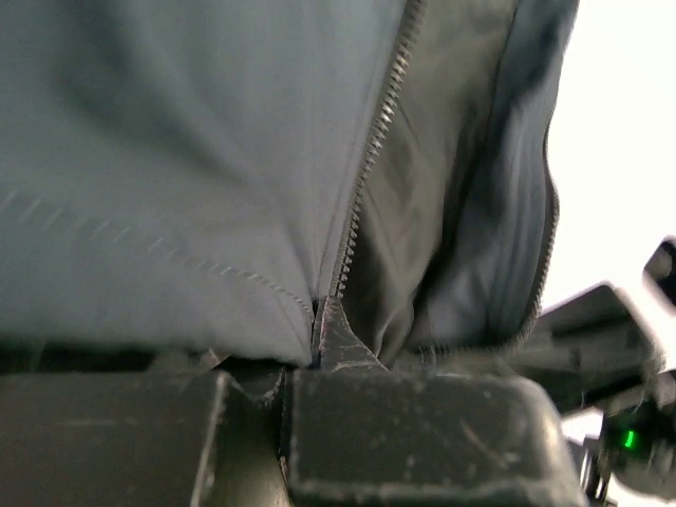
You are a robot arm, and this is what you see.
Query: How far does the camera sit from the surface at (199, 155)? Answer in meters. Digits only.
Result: 0.124
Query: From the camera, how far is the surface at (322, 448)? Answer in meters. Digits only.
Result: 0.031
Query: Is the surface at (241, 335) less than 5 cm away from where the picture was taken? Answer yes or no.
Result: No.
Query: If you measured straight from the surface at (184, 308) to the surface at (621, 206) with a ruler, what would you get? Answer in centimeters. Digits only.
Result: 67.0
